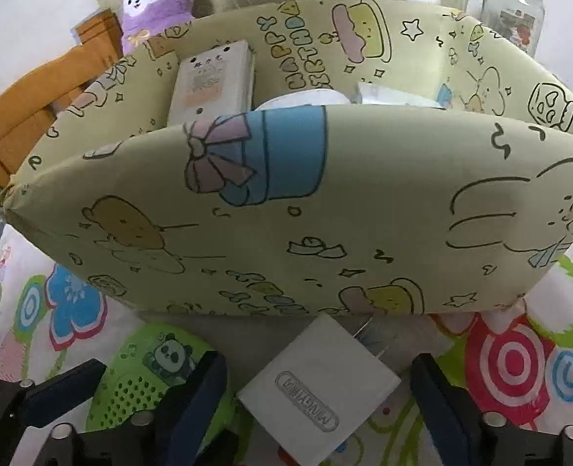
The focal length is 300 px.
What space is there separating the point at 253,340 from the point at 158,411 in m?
0.064

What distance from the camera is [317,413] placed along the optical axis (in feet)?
0.284

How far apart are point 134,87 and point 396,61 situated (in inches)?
6.05

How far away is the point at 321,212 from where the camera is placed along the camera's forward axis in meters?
0.067

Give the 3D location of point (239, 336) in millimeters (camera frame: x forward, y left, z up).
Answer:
(132, 22, -47)

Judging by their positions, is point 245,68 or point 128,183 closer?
point 128,183

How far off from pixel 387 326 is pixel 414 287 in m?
0.038

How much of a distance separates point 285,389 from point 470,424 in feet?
0.202

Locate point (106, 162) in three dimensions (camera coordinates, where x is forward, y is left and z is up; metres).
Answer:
(0.058, 0.040, 0.017)

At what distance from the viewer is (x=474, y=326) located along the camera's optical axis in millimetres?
115

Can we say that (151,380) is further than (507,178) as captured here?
Yes

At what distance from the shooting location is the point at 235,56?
0.152 m

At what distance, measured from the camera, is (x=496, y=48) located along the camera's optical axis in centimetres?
9.4

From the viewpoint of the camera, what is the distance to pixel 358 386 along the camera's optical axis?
3.54 inches

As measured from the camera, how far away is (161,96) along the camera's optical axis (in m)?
0.164

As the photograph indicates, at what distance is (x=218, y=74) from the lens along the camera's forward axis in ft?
0.502

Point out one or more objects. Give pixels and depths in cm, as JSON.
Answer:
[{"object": "white charger plug", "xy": [320, 399], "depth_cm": 8.9}, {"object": "box", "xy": [320, 216], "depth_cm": 6.8}, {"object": "white packet", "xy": [212, 79], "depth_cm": 15.3}]
